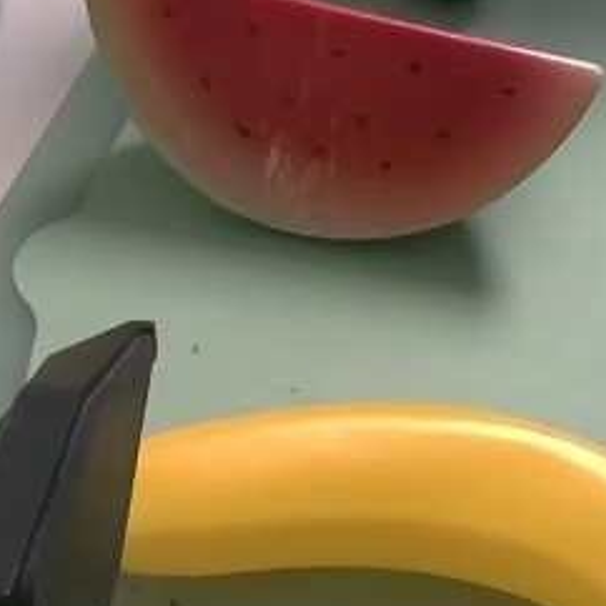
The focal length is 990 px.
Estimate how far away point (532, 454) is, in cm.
20.1
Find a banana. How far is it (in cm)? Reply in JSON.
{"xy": [504, 504], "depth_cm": 19.7}
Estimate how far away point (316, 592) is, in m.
0.211
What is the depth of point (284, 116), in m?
0.250
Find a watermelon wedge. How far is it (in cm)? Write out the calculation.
Position in the image: (319, 118)
Edges: (116, 70), (535, 170)
Size in pixels = sqrt((535 - 116)^2 + (170 - 70)^2) = 431 px
Actual size: about 10.9 cm
Distance from the camera = focal length * actual size / size in pixels = 990 * 10.9 / 431 = 25.0 cm
